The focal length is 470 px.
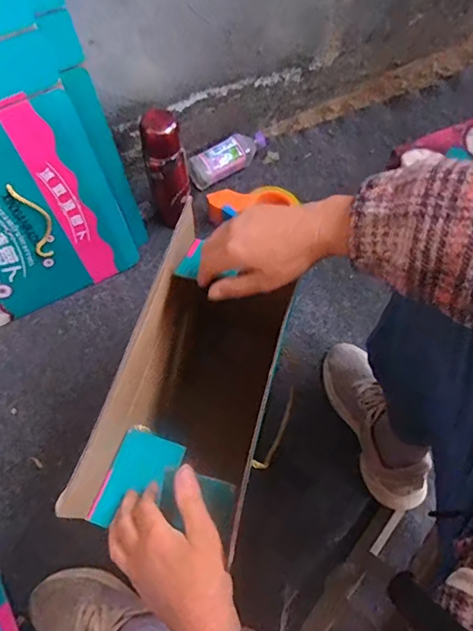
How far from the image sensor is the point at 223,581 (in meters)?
0.349

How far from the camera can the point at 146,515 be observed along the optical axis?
39.7 centimetres

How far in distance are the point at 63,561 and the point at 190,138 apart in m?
0.753

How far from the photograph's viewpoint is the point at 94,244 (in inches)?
31.42

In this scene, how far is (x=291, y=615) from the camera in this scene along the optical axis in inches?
24.56

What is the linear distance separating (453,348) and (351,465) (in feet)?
1.096

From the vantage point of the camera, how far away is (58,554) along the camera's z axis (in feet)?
2.236

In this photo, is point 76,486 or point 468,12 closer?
point 76,486

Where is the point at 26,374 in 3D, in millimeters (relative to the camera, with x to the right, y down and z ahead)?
(-355, 100, 788)

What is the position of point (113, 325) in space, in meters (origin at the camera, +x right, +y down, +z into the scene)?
(-0.217, 0.018, 0.821)

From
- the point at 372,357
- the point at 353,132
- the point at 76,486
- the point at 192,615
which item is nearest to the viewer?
the point at 192,615

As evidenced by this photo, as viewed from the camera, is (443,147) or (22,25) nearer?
(22,25)

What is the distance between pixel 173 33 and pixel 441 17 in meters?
0.649

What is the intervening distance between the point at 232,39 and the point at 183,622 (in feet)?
2.641

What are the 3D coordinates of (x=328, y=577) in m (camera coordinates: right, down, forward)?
(0.126, 0.361, 0.641)

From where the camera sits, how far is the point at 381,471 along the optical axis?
2.192 ft

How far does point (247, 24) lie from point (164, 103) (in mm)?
184

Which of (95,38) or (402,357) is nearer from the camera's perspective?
(402,357)

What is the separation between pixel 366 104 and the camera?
3.402 ft

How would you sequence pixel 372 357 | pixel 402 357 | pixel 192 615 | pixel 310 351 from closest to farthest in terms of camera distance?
pixel 192 615 → pixel 402 357 → pixel 372 357 → pixel 310 351

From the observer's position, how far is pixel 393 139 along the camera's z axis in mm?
1023

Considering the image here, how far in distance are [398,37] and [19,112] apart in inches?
31.26

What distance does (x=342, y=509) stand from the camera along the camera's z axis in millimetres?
686
